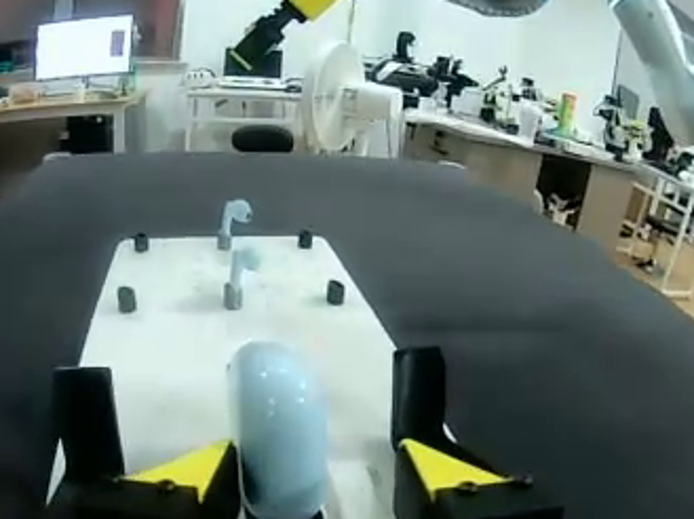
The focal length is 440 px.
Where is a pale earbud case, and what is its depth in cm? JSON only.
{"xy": [279, 425], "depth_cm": 10.0}
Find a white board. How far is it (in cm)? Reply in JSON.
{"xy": [171, 315], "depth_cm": 23.3}
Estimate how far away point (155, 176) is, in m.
0.502
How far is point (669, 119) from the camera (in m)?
0.492
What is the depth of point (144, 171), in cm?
51.8
